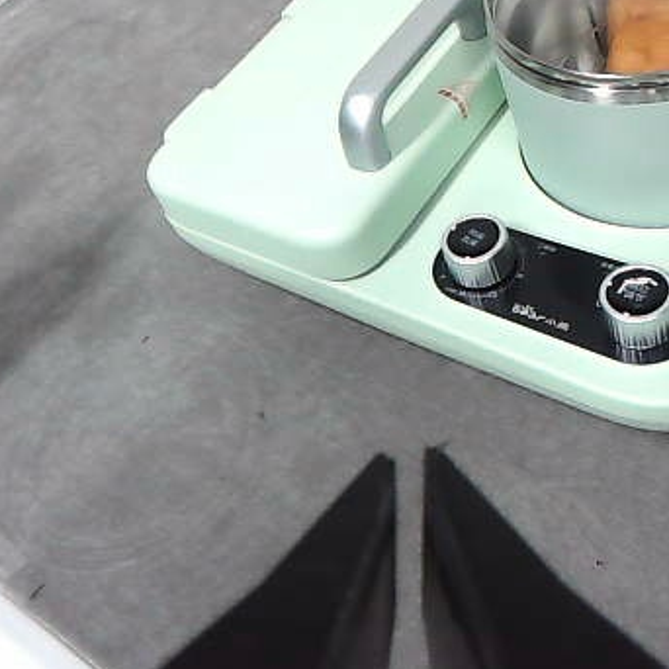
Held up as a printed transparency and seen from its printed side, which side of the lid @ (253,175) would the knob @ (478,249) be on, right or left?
Right
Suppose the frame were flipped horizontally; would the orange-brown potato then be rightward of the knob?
No
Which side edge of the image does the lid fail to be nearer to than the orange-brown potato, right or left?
Right
